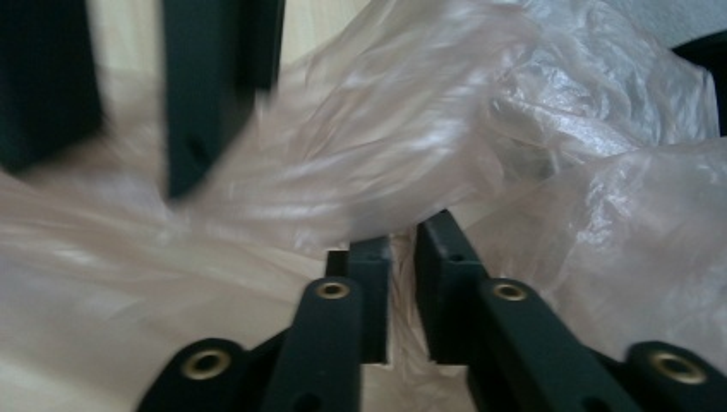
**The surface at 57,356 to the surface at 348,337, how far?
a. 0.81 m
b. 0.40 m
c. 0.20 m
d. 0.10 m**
c

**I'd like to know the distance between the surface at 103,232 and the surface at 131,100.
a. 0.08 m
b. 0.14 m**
a

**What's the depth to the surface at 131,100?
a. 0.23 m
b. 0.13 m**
a

